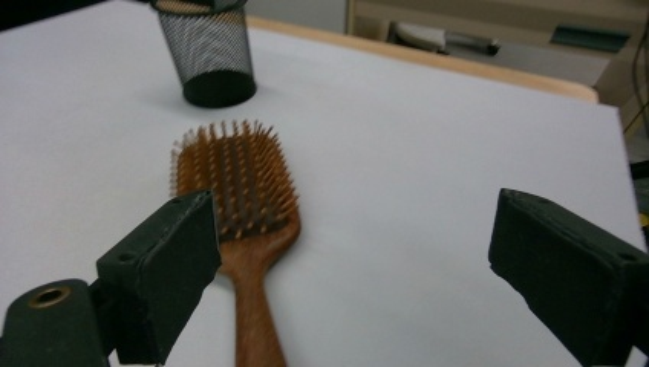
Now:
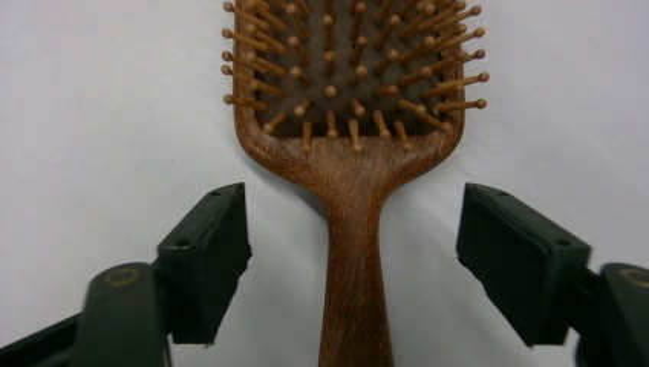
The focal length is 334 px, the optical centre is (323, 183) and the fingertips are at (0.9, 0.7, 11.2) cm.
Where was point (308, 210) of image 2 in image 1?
[222, 290]
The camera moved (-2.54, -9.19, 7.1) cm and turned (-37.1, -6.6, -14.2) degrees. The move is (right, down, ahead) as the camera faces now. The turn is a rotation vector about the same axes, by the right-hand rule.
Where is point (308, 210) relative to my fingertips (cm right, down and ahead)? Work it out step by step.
Match in image 1: (222, 290)
Lens distortion: small
Corrected for the turn = (222, 290) rotated by (37.1, 6.6, 14.2) degrees = (266, 44)
Disparity in y = 44 − 210 = -166 px
Pixels from centre = 44 − 183 = -139 px
Depth = (focal length × move down − pixels from centre × move ahead) ÷ disparity = (334 × (-9.19) − (-139) × 7.1) ÷ (-166) = (-3069.46 − (-986.9)) ÷ (-166) = -2082.56 ÷ (-166) = 12.5 cm
Right of the camera = (x − centre x) × depth ÷ focal length = (308 − 323) × 12.5 ÷ 334 = -0.6 cm
Down from the camera = (y − centre y) × depth ÷ focal length = (210 − 183) × 12.5 ÷ 334 = 1.0 cm
Offset = (right, down, depth) − fingertips = (-0.6, 1.0, 12.5) − (0.9, 0.7, 11.2) = (-1.5, 0.3, 1.3) cm
Between the fingers? maybe
